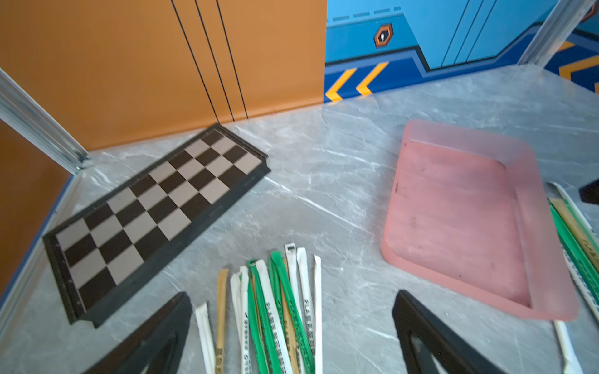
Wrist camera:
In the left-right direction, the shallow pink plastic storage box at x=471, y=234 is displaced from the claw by 0.255 m to the right.
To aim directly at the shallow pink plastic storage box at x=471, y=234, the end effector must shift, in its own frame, down.
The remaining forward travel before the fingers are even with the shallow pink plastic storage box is 0.176 m.
